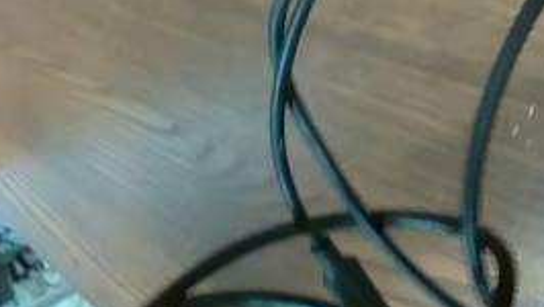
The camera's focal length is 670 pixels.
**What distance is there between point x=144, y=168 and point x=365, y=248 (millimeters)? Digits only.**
216

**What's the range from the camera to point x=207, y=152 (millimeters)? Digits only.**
416

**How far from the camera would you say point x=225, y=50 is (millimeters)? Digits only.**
368

